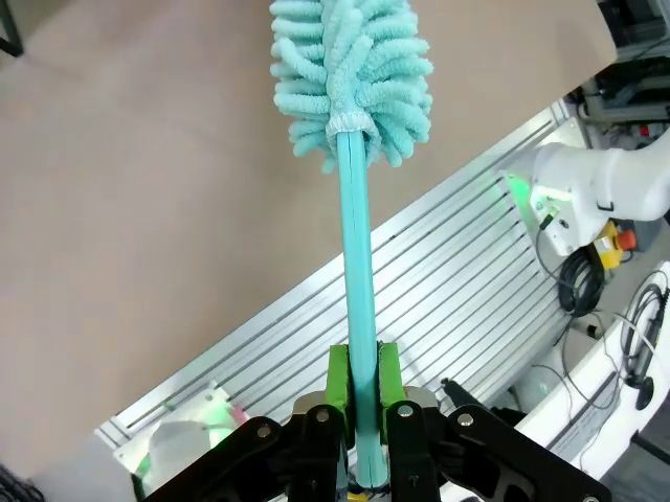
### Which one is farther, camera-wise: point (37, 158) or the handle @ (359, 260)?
point (37, 158)

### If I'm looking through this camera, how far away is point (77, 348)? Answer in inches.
13.4 in

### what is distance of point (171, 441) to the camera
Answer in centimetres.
48.5 cm

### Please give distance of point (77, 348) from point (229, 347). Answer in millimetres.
232 mm

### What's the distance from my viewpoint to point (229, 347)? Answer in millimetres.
532 mm

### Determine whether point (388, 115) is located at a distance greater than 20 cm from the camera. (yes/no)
no

